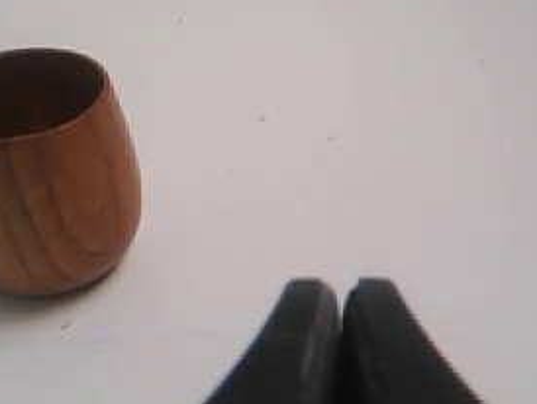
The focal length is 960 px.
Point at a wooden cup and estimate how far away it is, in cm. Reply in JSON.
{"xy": [34, 173], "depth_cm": 33.5}
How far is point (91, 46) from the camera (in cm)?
54.7
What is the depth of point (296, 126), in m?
0.48
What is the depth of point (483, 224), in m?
0.41
